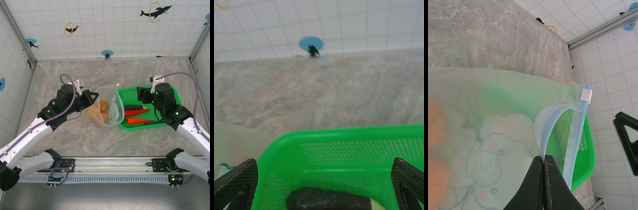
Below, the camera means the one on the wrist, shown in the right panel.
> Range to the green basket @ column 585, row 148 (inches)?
That's 20 inches.
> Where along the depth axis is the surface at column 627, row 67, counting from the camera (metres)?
0.70 metres from the camera.
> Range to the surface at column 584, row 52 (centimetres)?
Somewhere near 84 centimetres.
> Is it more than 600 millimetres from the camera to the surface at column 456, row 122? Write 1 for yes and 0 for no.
0
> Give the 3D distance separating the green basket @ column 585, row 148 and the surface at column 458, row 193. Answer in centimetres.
Just about 37 centimetres.
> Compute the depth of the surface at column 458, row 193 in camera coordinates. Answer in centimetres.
Close to 27 centimetres.
